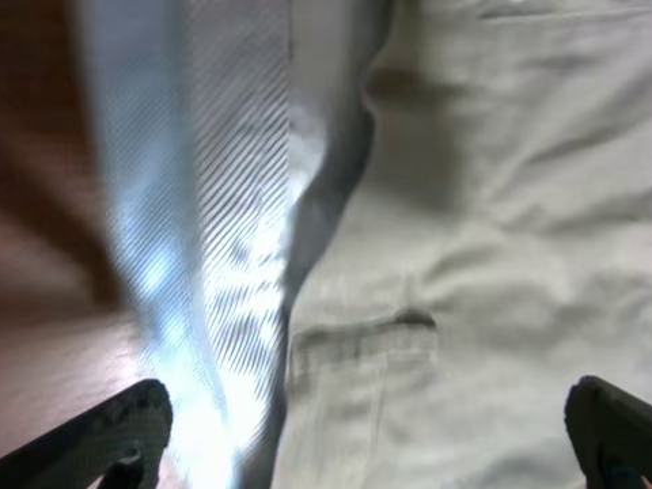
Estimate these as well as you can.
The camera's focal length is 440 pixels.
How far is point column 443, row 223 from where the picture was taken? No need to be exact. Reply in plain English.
It's 14cm away.
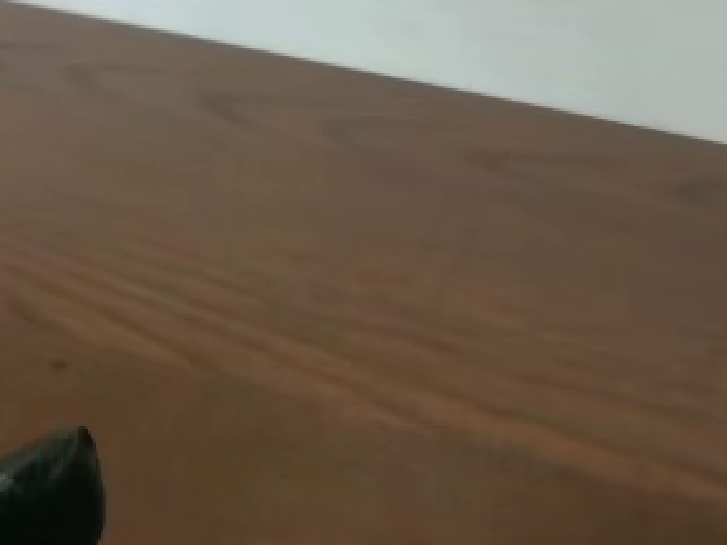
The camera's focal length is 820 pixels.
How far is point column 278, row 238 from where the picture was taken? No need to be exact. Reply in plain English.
It's 45cm away.
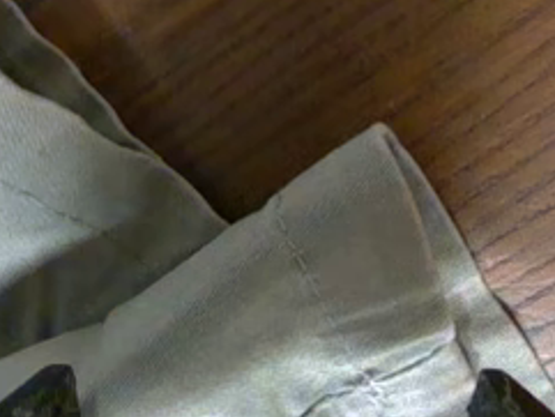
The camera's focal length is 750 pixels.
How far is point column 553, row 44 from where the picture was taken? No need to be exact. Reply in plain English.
It's 12cm away.
